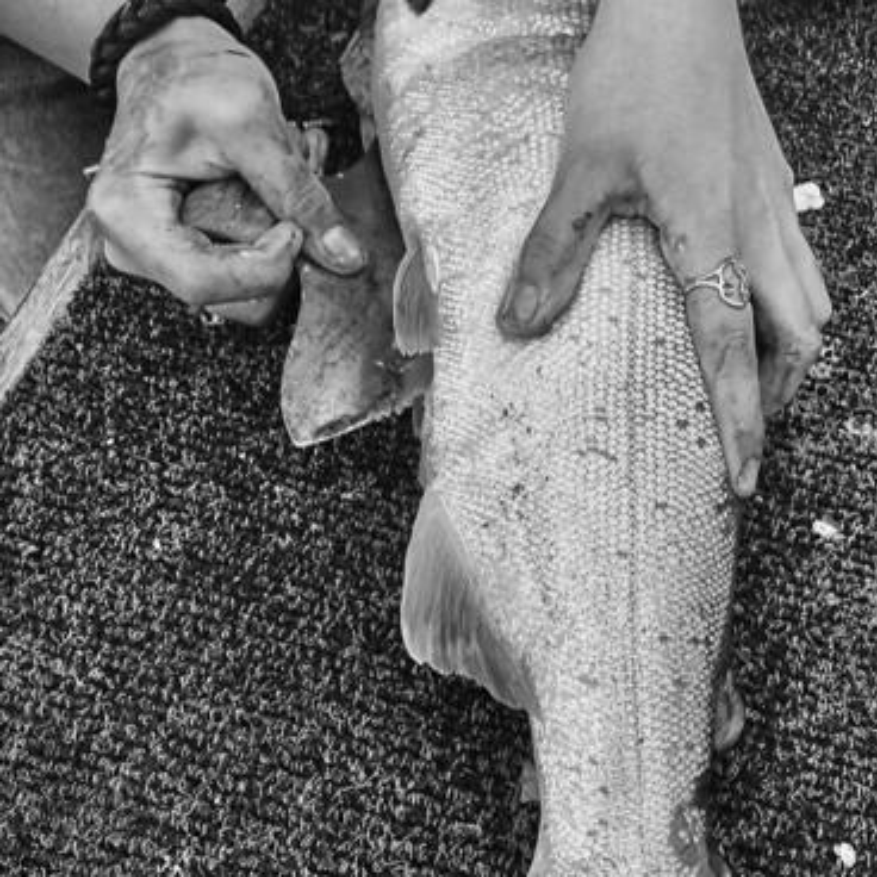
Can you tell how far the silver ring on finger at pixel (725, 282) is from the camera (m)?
0.587 metres, roughly.
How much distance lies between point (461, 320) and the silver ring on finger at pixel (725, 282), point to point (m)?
Somewhere around 0.082 metres.
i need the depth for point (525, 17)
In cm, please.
Point (525, 17) sits about 65.1 centimetres away.
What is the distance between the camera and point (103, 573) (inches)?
It's about 26.0 inches away.
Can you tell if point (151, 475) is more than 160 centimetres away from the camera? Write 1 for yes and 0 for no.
0
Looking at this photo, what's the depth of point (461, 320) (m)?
Roughly 0.607 metres from the viewpoint.
